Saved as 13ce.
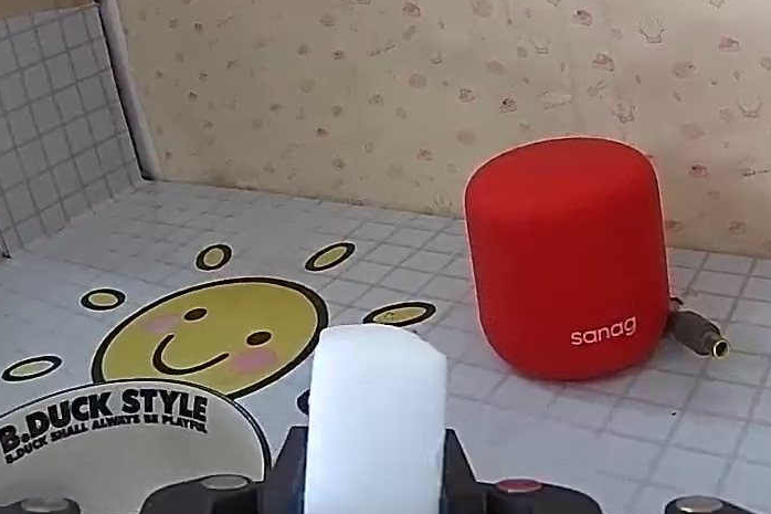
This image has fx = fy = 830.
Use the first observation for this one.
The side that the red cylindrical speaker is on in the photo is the right.
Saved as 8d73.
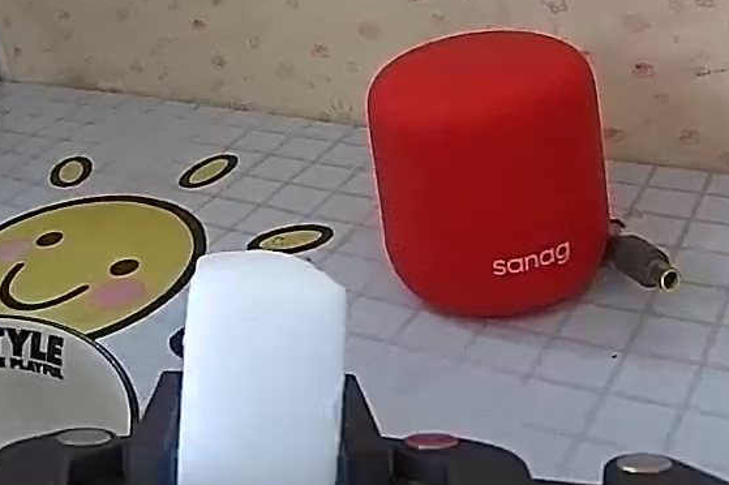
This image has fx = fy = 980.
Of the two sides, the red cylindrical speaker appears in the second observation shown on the right.
